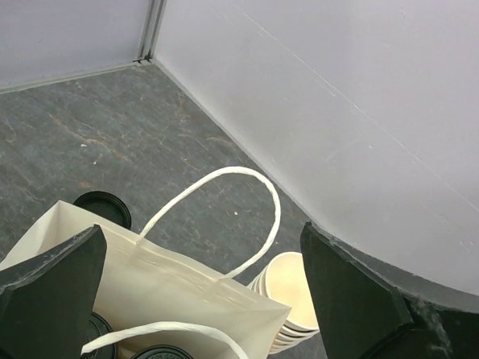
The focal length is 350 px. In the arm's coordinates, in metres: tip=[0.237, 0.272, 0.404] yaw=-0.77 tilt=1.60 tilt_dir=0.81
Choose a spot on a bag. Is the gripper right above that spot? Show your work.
Bag: at (158, 287)
Going straight down, the gripper lands: below the image
Offset right in the image ~ 0.017 m
Offset up in the image ~ 0.060 m
Image right, in the arm's axes = (cos(yaw), sin(yaw)) = (cos(-0.77), sin(-0.77)) = (0.718, -0.696)
Image up, in the arm's axes = (-sin(yaw), cos(yaw)) = (0.696, 0.718)
Move = offset right * image right + offset up * image up = 0.017 * (0.718, -0.696) + 0.060 * (0.696, 0.718) = (0.054, 0.031) m
New position = tip + move = (0.237, 0.272) + (0.054, 0.031) = (0.291, 0.303) m
Length of the move = sqrt(0.054**2 + 0.031**2) = 0.062 m
Lined up (within 0.02 m)? 0.062 >= 0.02, so no
